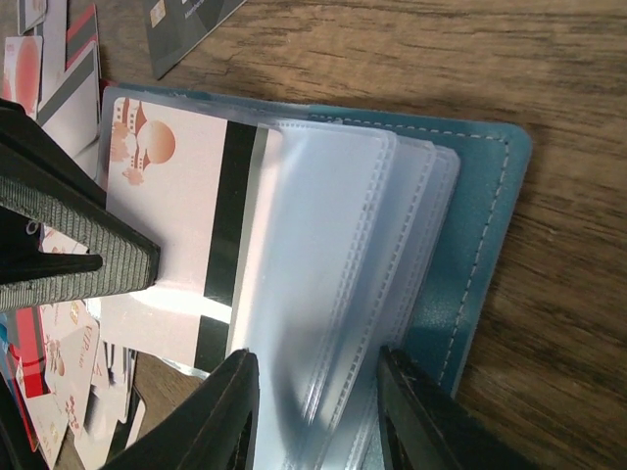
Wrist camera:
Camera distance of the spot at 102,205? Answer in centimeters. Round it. Estimated at 13 centimeters.
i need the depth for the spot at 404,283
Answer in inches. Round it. I'd say 3 inches.
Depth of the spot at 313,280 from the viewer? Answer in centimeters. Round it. Maybe 9 centimeters.
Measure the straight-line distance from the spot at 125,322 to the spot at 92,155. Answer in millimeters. Just about 104 millimeters.
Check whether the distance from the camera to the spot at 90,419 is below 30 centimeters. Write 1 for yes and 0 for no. 1
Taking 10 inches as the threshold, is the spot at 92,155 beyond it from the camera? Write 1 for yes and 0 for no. 0
